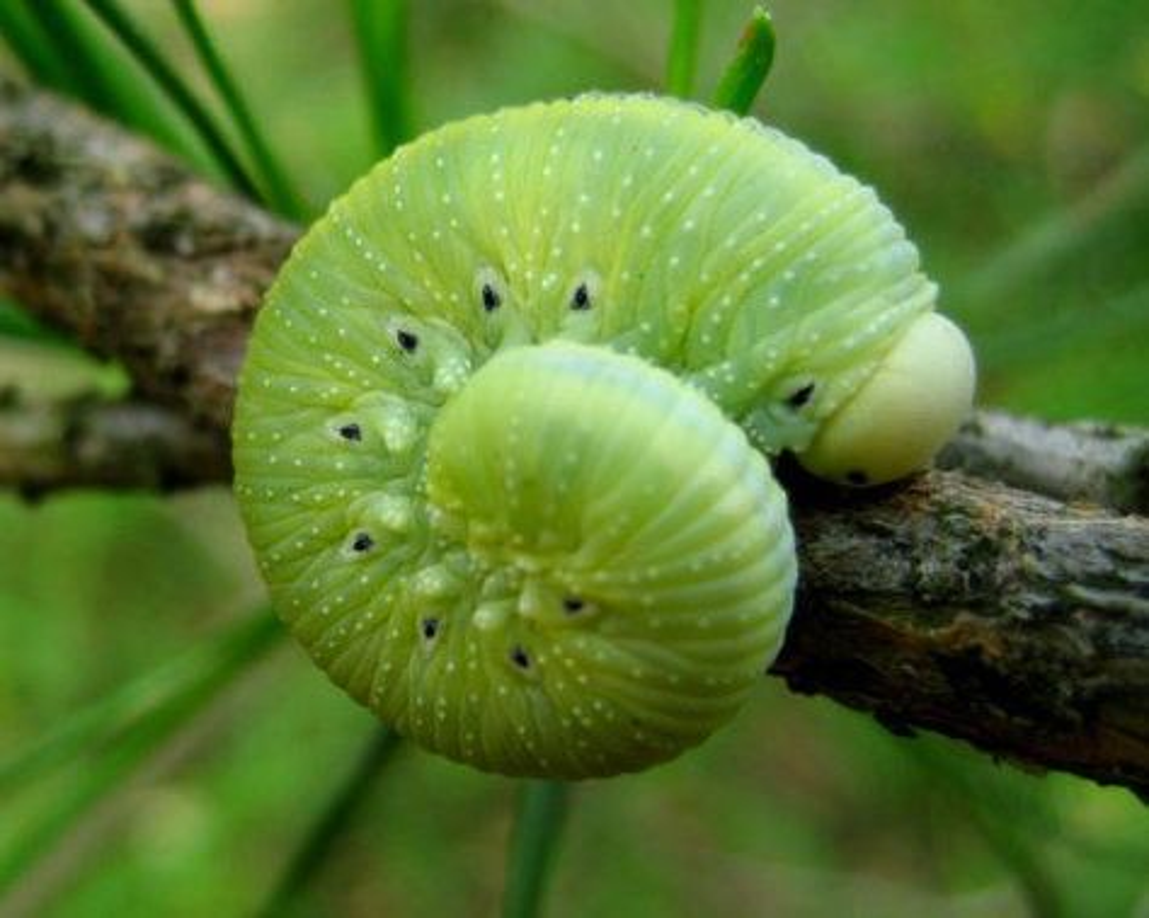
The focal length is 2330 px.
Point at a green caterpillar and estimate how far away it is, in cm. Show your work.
Position in the image: (575, 422)
Opposite edges: (313, 655), (852, 182)
Apparent span = √((852 − 313)² + (655 − 182)²) = 717 px
Actual span ≈ 1.7 cm
Distance = focal length × actual span / apparent span = 2330 × 1.7 / 717 = 5.5 cm
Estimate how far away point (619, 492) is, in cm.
5.2
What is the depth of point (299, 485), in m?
0.056
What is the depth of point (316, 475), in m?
0.056
